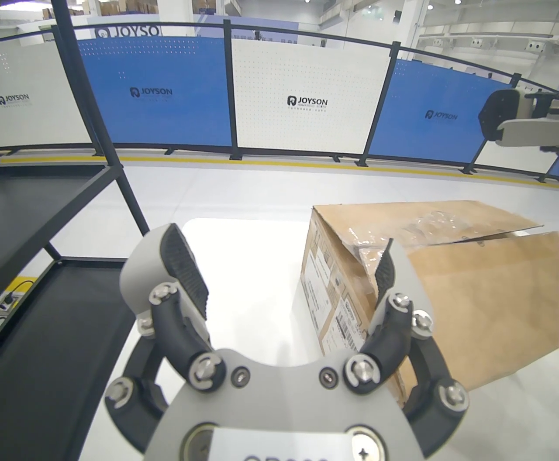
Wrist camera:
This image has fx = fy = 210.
Q1. Which one's further back, the spot at 96,64 or the white printed label at 319,295? Answer in a sentence.
A1. Ranking the spot at 96,64 and the white printed label at 319,295 by depth, the farther comes out as the spot at 96,64.

Q2. Taking depth into account, what's the distance between the spot at 314,179 and the white printed label at 319,295? Answer in a sentence.
A2. The distance from the spot at 314,179 to the white printed label at 319,295 is 6.4 ft.

Q3. What distance is there between the spot at 337,51 and the spot at 96,64? Answer in a sentence.
A3. The distance of the spot at 337,51 from the spot at 96,64 is about 7.1 ft.

Q4. Tell me how far into the scene the spot at 251,111 sits, measured from the camera. Answer in a sentence.
A4. The distance between the lens and the spot at 251,111 is 6.9 ft.

